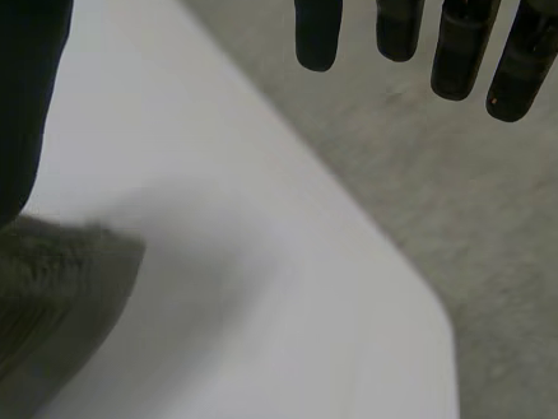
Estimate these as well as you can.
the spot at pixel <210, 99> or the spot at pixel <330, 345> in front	The spot at pixel <330, 345>.
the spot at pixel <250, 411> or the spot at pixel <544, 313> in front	The spot at pixel <250, 411>.
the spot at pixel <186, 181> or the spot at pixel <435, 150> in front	The spot at pixel <186, 181>.
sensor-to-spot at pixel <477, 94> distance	51 cm.
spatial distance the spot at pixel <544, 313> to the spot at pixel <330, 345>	36 cm.
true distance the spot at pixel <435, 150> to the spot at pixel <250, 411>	39 cm.
